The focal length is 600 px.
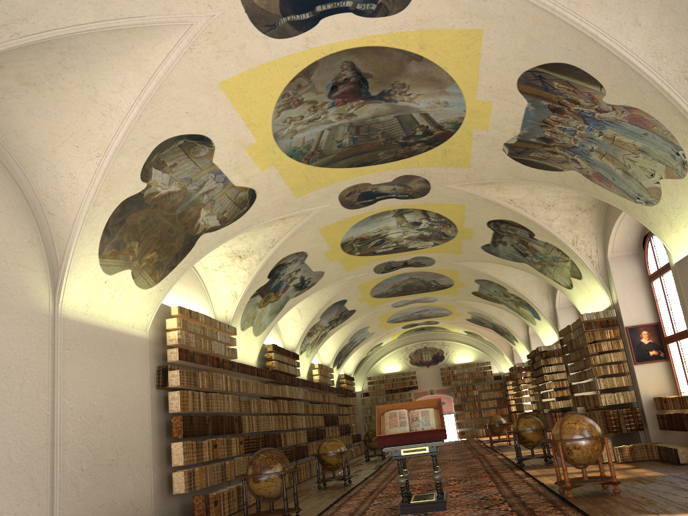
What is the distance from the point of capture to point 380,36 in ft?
30.7

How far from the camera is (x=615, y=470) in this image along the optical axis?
13442mm

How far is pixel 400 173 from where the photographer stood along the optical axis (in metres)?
14.6

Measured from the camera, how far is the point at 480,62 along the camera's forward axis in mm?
9863

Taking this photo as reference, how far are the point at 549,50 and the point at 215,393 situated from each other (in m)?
11.9

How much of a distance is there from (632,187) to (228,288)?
10933mm

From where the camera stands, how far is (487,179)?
571 inches

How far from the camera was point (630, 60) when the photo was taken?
8.59 meters

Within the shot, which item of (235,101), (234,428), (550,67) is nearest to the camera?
(550,67)

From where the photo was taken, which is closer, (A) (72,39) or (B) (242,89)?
(A) (72,39)

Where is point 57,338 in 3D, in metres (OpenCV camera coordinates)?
(-4.82, 1.15, 10.03)

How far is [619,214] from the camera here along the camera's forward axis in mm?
14715

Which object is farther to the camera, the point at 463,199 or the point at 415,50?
the point at 463,199

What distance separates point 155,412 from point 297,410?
10602 mm

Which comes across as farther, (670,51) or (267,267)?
(267,267)

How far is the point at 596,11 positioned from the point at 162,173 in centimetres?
750

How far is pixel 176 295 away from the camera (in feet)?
49.9

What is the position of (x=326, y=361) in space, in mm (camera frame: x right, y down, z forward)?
(-942, 5017, 32761)

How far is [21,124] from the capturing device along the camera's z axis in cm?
901

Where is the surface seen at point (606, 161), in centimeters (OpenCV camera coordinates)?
(501, -207, 1137)

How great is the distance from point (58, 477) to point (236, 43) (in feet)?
24.0

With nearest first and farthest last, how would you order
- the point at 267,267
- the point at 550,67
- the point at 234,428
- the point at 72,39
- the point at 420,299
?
1. the point at 72,39
2. the point at 550,67
3. the point at 234,428
4. the point at 267,267
5. the point at 420,299

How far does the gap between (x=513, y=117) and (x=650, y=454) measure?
9119mm
